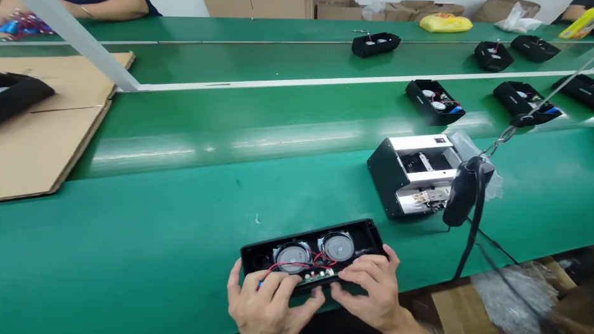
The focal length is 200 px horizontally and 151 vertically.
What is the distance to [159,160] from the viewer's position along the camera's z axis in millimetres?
537

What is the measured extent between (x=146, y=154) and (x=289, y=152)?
355mm

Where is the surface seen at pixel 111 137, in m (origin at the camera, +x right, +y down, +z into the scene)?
(-0.493, -0.109, 0.602)

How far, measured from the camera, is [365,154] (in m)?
0.51

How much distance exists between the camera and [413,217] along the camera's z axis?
40.3 centimetres

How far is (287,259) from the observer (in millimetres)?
336

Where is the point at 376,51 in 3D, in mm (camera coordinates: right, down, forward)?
(356, -691, 816)

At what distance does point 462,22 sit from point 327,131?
1272mm

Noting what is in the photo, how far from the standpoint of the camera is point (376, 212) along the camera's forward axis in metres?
0.42

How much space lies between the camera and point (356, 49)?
82.5 centimetres

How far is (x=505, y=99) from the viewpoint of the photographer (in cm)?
60.9

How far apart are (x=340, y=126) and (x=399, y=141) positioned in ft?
0.82

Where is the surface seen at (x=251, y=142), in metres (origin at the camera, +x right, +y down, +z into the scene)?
(-0.120, -0.090, 0.561)

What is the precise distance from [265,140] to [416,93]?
0.53m

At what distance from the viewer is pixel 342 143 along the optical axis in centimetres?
53.4

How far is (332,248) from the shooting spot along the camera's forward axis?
0.34m

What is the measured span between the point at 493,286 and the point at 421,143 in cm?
85.5

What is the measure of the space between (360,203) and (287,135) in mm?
312
